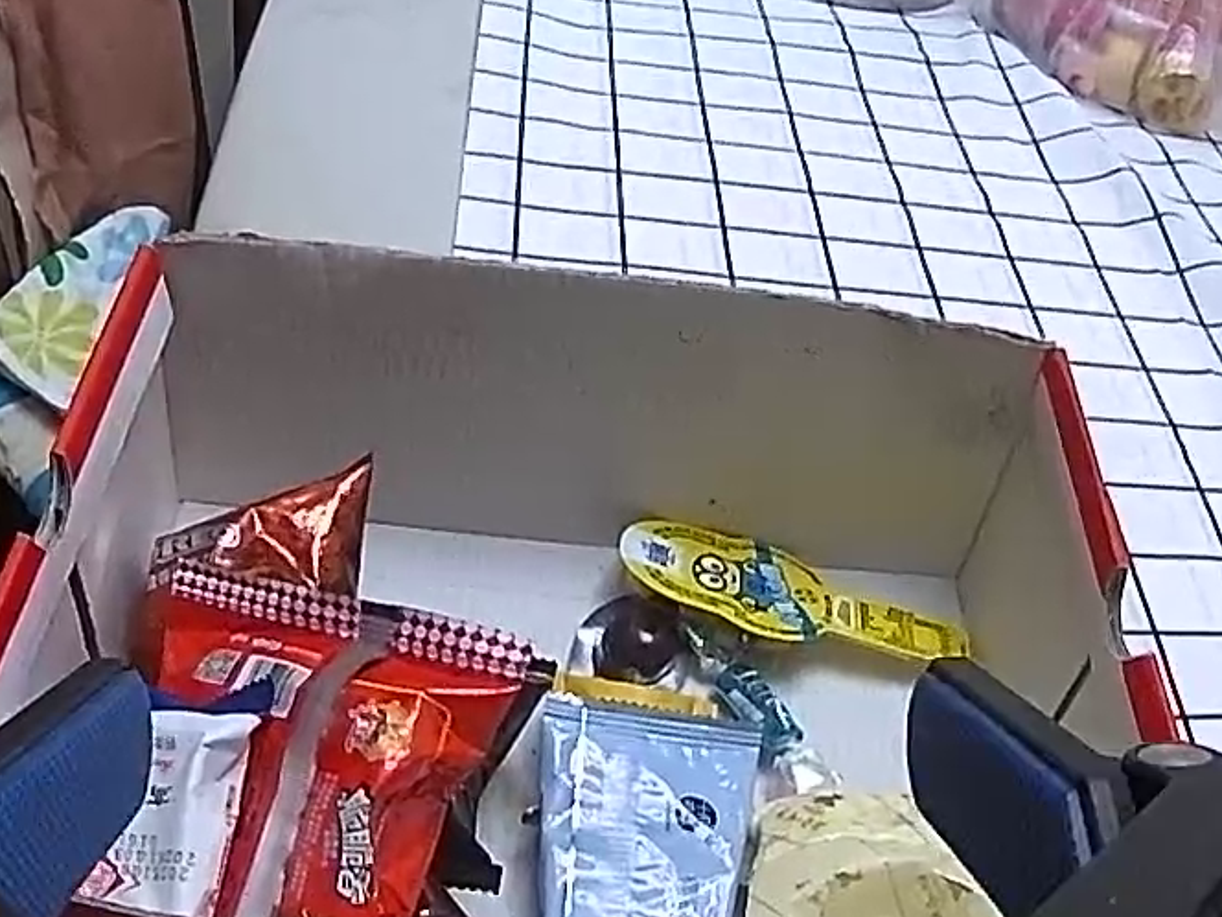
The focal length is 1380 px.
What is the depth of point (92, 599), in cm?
34.9
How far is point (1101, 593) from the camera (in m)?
0.329
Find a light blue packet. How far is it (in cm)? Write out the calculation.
Pixel: (643, 812)
Endpoints: (541, 834), (745, 849)
Apparent span = sqrt((745 - 541)**2 + (849 - 834)**2) = 205 px
Physical span ~ 5.3 cm
Depth = focal length * physical span / apparent span = 1380 * 5.3 / 205 = 35.7 cm
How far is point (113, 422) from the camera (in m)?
0.352
